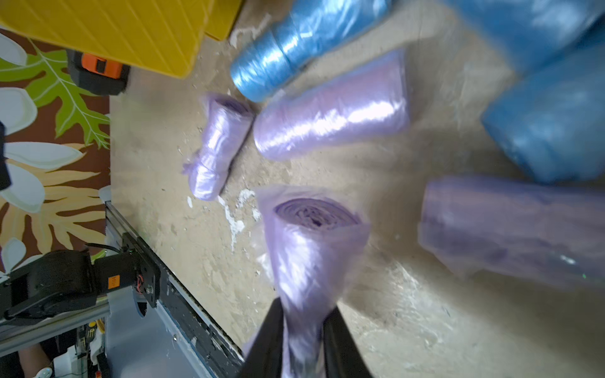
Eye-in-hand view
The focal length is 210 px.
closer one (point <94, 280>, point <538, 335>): Point <538, 335>
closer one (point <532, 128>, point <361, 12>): Point <532, 128>
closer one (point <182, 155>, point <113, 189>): Point <182, 155>
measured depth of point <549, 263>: 7.1 cm
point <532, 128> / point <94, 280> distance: 55.1 cm
